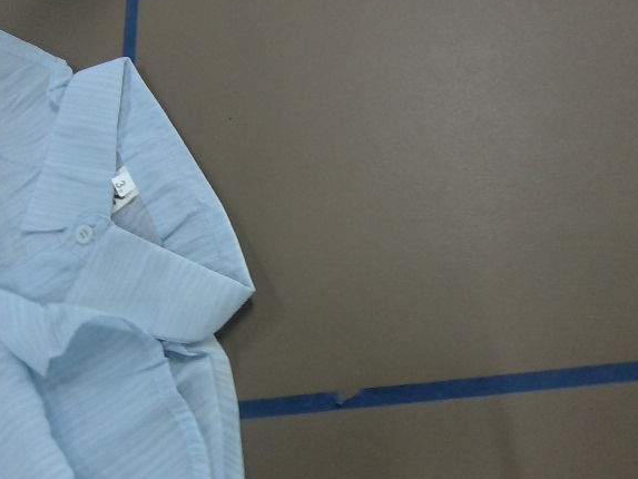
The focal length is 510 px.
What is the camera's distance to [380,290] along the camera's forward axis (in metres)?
0.294

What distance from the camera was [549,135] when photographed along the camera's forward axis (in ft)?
1.022

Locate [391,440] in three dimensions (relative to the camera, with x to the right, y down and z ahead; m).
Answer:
(0.038, 0.104, 0.268)

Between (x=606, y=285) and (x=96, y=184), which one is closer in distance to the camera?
(x=606, y=285)

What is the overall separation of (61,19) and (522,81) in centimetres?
34.0

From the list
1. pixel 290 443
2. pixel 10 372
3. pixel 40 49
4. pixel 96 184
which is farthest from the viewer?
pixel 40 49

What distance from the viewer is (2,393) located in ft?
1.001

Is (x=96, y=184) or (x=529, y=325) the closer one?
(x=529, y=325)

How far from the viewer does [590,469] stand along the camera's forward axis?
0.826ft

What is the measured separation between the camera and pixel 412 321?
286mm

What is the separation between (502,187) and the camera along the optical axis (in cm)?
30.5

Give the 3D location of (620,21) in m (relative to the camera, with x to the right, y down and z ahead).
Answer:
(0.197, -0.143, 0.330)

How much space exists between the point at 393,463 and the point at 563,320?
0.119 meters

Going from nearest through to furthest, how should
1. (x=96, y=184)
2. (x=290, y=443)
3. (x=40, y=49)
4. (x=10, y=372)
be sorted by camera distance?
(x=290, y=443), (x=10, y=372), (x=96, y=184), (x=40, y=49)

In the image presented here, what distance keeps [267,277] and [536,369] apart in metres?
0.156

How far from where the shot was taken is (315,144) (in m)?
0.331

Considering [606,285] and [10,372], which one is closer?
[606,285]

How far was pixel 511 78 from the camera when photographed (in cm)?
32.7

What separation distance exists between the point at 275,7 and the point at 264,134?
0.104m

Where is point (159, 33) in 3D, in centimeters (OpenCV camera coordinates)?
(-11.6, -15.0, 37.7)

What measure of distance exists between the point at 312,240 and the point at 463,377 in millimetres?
115

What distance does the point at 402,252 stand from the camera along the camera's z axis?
0.985 ft

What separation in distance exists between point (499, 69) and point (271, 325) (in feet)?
0.716
